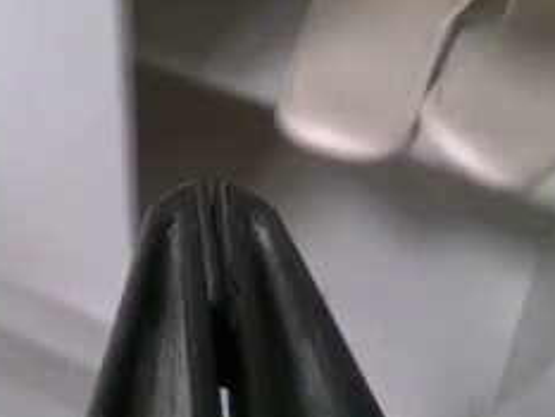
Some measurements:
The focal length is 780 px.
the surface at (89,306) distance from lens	67.3 centimeters
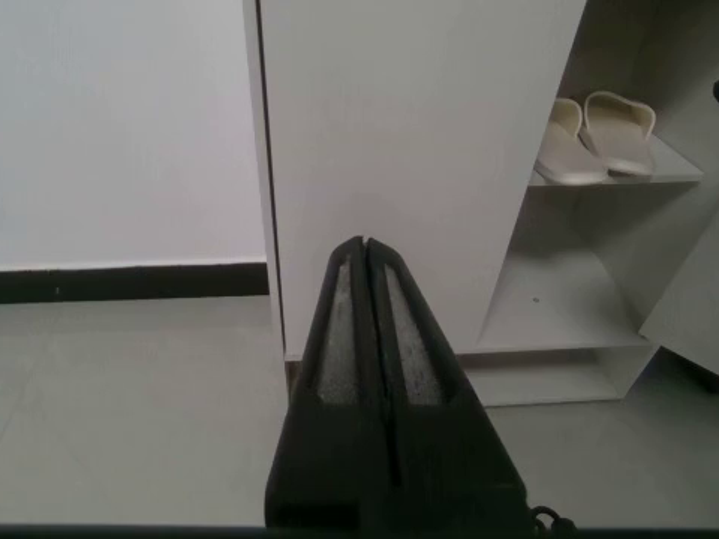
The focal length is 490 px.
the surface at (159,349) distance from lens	89.1 centimeters
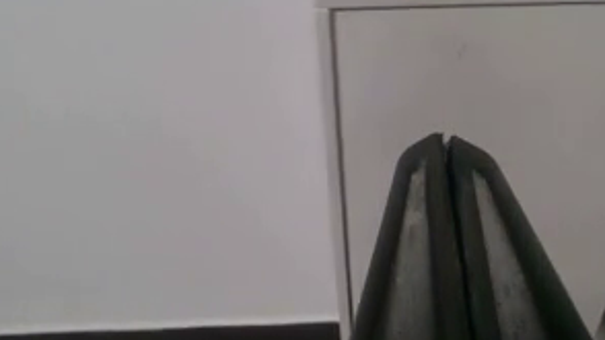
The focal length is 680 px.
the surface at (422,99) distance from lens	52.4 centimeters
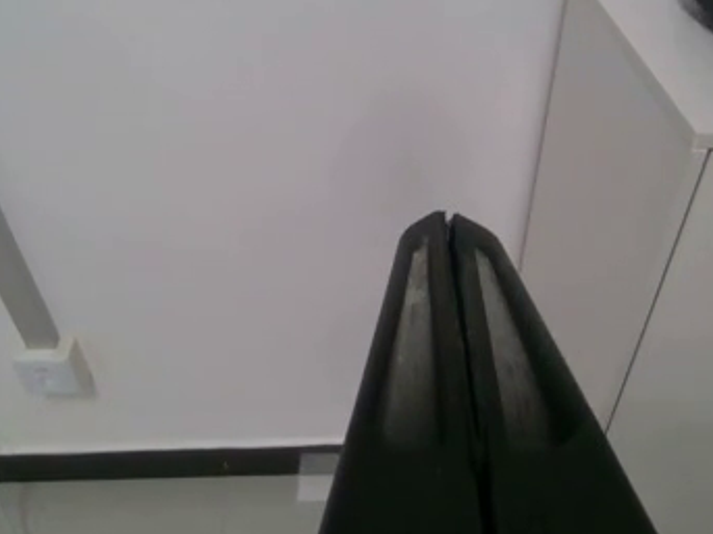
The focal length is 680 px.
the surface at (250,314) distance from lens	95.0 centimeters
